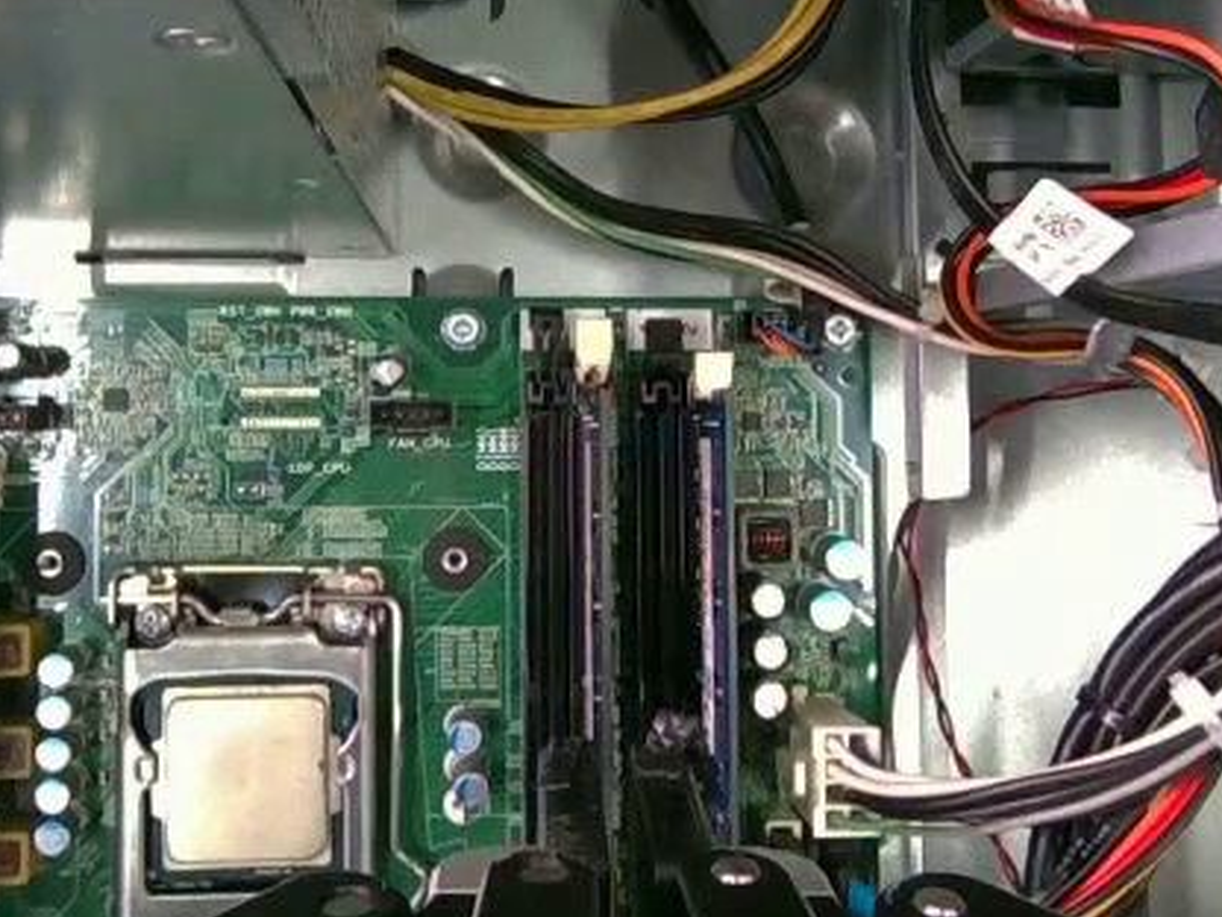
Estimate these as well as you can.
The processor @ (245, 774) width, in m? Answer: 0.030m or so.
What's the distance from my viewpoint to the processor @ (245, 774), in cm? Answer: It's about 20.9cm away.
